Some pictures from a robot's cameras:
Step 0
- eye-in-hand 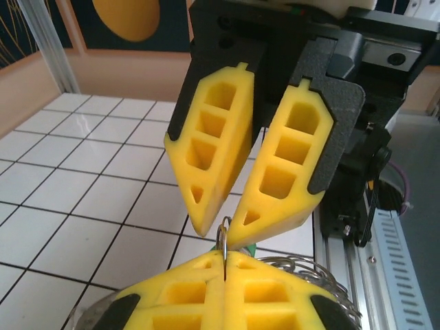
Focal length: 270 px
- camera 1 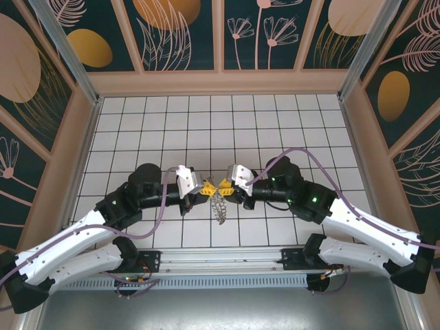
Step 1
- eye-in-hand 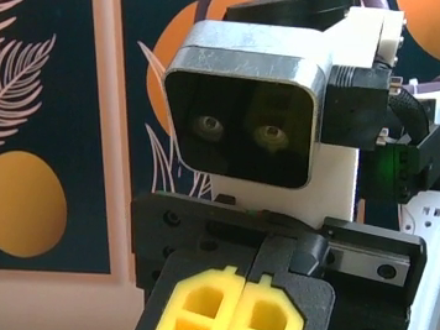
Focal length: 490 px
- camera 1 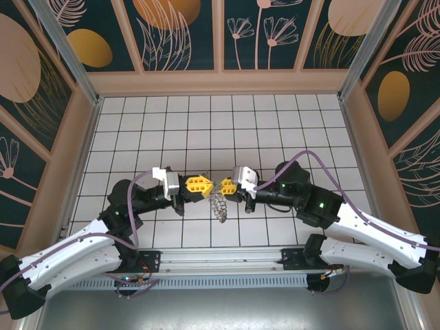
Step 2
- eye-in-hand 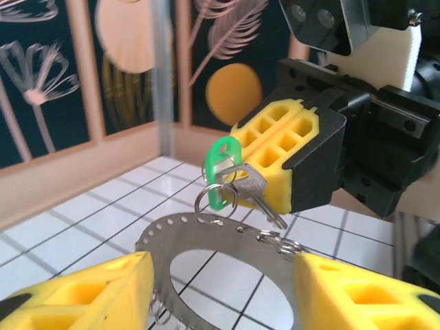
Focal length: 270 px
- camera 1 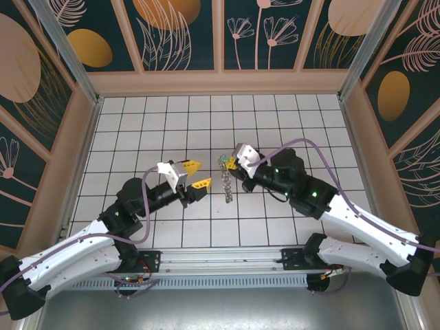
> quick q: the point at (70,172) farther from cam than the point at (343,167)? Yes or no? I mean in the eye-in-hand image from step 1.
yes
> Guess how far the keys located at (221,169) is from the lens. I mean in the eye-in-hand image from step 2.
13.6 centimeters
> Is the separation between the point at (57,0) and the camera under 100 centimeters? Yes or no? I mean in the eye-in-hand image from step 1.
yes
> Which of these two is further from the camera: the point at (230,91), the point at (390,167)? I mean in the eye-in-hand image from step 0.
the point at (390,167)
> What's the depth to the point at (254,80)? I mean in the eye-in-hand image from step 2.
75.2 centimeters
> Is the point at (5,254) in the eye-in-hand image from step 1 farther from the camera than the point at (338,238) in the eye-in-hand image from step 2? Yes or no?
yes
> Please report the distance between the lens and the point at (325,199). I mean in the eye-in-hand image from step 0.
45.2 centimeters
